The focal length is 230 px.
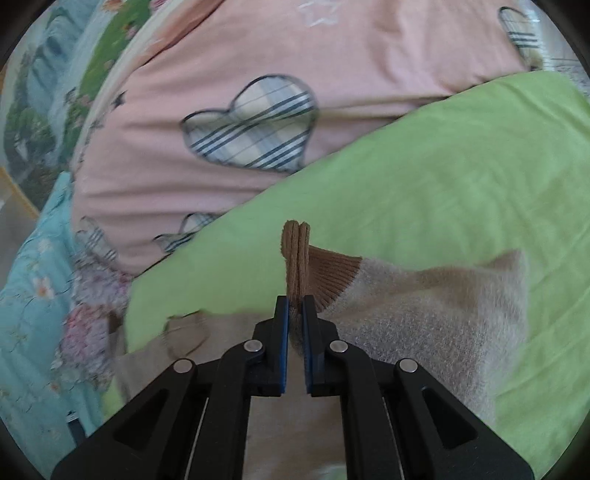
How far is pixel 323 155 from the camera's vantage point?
352mm

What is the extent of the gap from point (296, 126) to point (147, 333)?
53.8cm

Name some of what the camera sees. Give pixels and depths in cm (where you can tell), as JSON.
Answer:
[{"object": "green sheet", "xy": [423, 192], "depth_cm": 22.8}, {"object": "sleeve", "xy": [435, 295]}]

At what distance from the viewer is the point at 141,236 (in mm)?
478

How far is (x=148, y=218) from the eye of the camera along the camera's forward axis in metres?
0.438

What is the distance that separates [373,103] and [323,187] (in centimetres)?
15.3

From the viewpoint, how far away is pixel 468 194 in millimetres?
192

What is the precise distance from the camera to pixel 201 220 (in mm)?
454

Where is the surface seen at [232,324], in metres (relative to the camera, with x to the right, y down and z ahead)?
(-0.086, 0.118, 0.304)

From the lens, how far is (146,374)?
1.157 feet

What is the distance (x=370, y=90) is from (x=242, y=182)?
0.877 ft

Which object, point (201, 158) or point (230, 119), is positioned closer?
point (230, 119)

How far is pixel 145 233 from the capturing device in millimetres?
473

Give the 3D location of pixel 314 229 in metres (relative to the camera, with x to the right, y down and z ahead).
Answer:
(0.029, -0.018, 0.305)

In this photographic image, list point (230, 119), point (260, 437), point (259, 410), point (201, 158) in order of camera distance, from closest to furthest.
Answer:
point (260, 437) < point (259, 410) < point (230, 119) < point (201, 158)

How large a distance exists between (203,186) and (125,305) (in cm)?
52.6

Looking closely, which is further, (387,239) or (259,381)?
(387,239)

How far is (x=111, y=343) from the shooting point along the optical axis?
50.6cm
